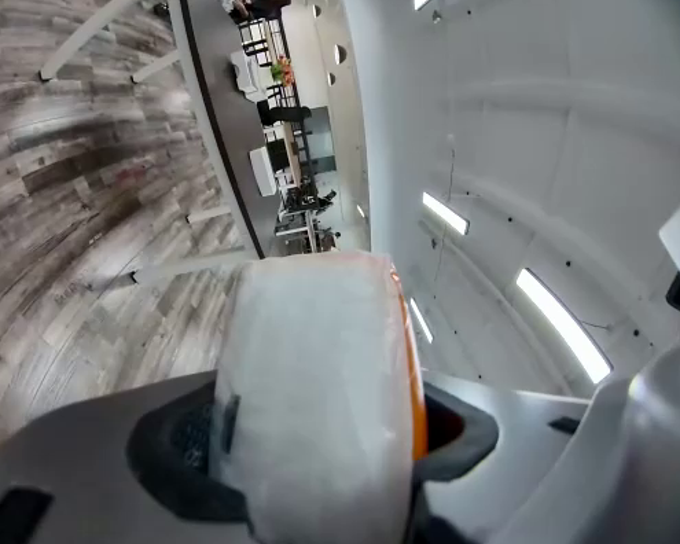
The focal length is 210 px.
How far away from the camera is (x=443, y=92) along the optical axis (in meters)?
2.919

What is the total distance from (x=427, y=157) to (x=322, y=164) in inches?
198.05

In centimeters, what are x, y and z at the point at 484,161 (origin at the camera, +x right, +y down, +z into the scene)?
(227.8, -169.6, 269.8)

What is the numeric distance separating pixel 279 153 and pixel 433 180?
328.5 centimetres

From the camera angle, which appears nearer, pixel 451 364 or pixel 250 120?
pixel 250 120

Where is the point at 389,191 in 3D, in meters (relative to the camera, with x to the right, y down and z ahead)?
(1.129, -1.798, 4.457)

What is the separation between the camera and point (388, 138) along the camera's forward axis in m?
3.714

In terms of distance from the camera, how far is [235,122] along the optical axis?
0.634 meters

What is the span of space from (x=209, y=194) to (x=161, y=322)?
1281 millimetres

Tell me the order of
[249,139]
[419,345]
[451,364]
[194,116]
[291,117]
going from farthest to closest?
[419,345], [451,364], [291,117], [194,116], [249,139]

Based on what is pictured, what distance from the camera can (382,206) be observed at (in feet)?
15.326

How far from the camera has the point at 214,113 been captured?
0.463m

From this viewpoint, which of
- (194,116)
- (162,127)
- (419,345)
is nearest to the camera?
(162,127)

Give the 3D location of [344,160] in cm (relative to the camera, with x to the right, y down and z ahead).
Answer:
(20.3, -402.5, 691.7)

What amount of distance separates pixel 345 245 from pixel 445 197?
3.896 m

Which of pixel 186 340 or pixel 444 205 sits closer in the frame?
pixel 186 340

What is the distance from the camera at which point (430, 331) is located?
433.5 centimetres

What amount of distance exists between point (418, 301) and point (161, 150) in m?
6.060

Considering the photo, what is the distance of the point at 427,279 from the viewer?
5.062m

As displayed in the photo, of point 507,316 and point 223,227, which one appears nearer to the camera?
point 223,227

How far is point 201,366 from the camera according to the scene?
1184 mm

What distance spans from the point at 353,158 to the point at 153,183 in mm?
7056

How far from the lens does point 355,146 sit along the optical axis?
262.67 inches
